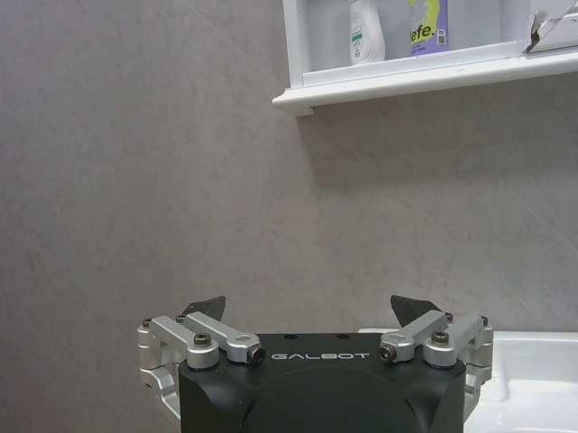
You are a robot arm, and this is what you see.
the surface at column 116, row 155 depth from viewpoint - 68 centimeters
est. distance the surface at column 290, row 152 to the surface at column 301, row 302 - 27 centimeters
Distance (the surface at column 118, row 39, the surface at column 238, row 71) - 24 centimeters
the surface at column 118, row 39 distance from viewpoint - 63 centimeters
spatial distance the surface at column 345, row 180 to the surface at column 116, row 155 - 44 centimeters
